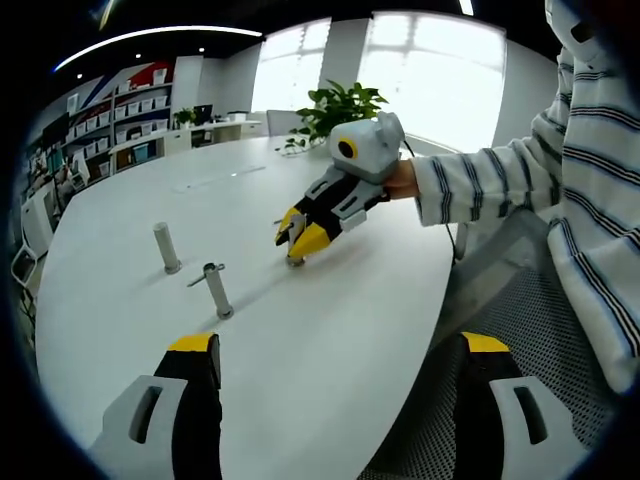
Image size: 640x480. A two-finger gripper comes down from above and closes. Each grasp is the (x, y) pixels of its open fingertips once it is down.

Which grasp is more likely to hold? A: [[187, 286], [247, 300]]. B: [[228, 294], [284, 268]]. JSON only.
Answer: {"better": "A", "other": "finger_hits_object"}

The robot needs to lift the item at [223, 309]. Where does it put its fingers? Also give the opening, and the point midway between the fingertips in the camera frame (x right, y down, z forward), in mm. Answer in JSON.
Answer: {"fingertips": [[205, 286], [229, 298]], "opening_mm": 31, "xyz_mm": [-108, 43, 170]}

